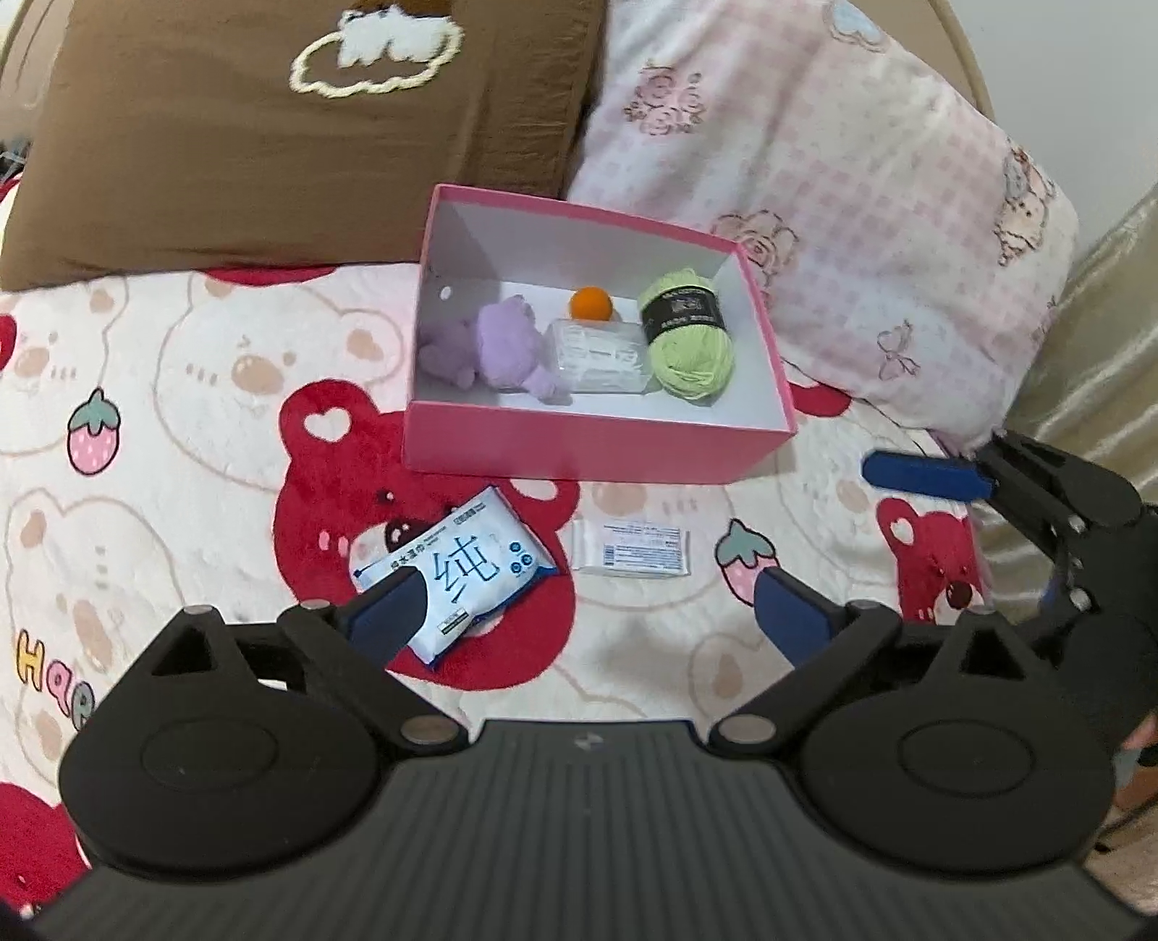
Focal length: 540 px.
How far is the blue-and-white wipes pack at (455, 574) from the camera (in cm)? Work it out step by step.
Actual size ≈ 7.2 cm
Edges: (425, 532), (487, 617)
Size in the image = √((487 - 425)² + (617 - 532)²) = 105 px
Depth = focal length × actual size / size in the image = 540 × 7.2 / 105 = 37.0 cm
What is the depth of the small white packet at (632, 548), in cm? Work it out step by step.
Actual size ≈ 9.3 cm
Edges: (571, 547), (688, 549)
Size in the image = √((688 - 571)² + (549 - 547)²) = 117 px
Depth = focal length × actual size / size in the image = 540 × 9.3 / 117 = 42.9 cm
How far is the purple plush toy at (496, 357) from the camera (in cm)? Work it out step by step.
Actual size ≈ 9.3 cm
Edges: (432, 376), (542, 344)
Size in the image = √((542 - 432)² + (376 - 344)²) = 115 px
Depth = focal length × actual size / size in the image = 540 × 9.3 / 115 = 43.7 cm
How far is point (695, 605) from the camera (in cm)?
41.8
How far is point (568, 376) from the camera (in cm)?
44.7
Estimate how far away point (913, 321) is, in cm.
51.2
